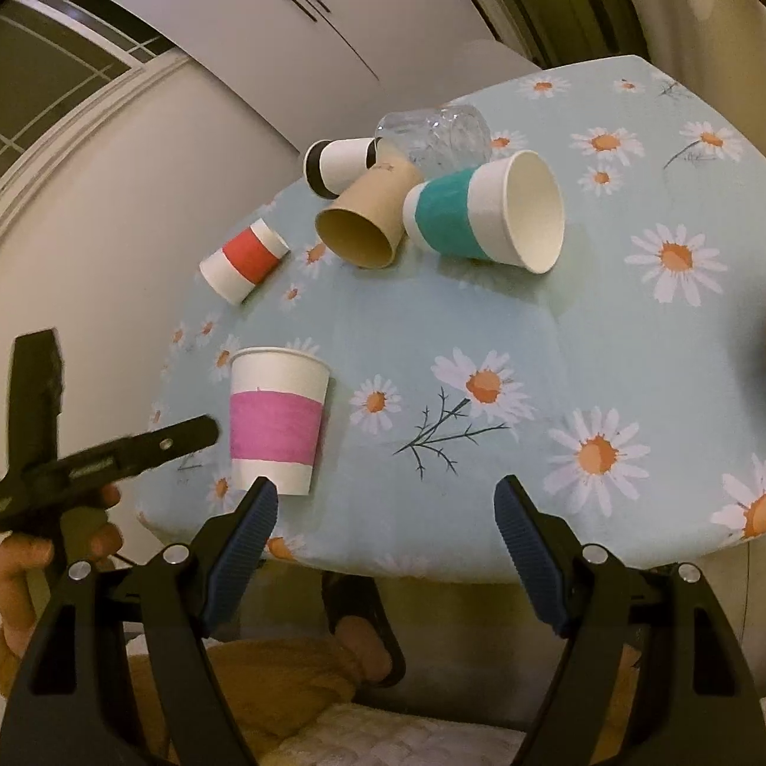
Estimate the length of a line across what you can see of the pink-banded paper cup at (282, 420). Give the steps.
Actual span ≈ 6.1 cm
Edges: (230, 414), (320, 426)
Apparent span = sqrt((320 - 230)^2 + (426 - 414)^2) = 91 px
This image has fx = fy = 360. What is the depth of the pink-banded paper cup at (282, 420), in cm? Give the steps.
Distance from the camera = focal length * actual span / apparent span = 360 * 6.1 / 91 = 24.1 cm
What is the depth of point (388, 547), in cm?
19.8
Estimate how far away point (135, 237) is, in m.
0.740
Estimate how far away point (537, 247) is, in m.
0.186
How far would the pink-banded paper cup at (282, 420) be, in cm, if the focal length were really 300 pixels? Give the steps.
Distance from the camera = focal length * actual span / apparent span = 300 * 6.1 / 91 = 20.1 cm
